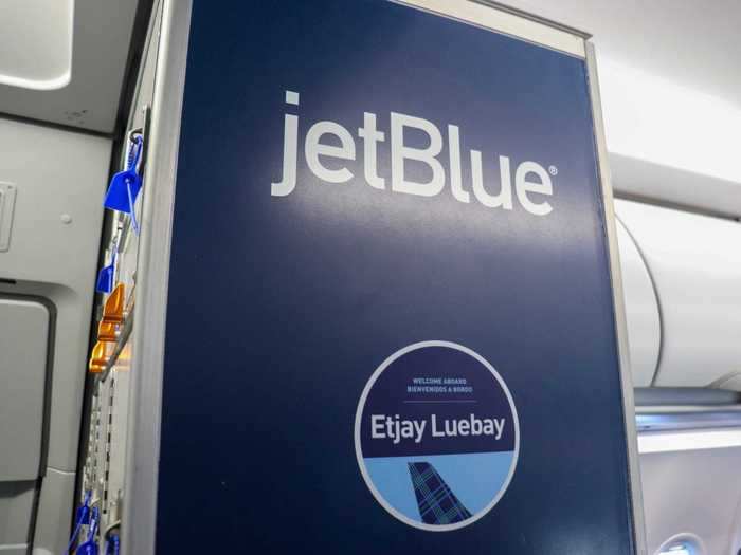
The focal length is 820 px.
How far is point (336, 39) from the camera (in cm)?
121.5
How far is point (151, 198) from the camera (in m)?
1.05
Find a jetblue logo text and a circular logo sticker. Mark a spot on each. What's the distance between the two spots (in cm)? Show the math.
Jetblue logo text: pixel (400, 152), depth ≈ 121.5 cm
Circular logo sticker: pixel (437, 435), depth ≈ 114.7 cm
Offset across the image ≈ 40.8 cm
Depth offset = 121.5 - 114.7 = 6.8 cm
Total distance = √(offset across the image² + depth offset²) = √(40.8² + 6.8²) = 41.4 cm
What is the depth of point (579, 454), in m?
1.23
